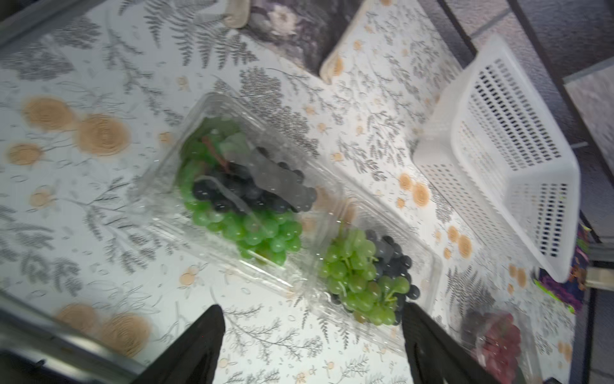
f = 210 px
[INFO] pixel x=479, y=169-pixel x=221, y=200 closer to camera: Pixel x=221, y=200
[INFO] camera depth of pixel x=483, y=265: 436 millimeters
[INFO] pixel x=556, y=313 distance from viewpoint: 531 millimeters
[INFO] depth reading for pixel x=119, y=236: 210 millimeters
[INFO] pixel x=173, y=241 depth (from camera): 227 millimeters
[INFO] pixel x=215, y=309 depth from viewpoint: 90 millimeters
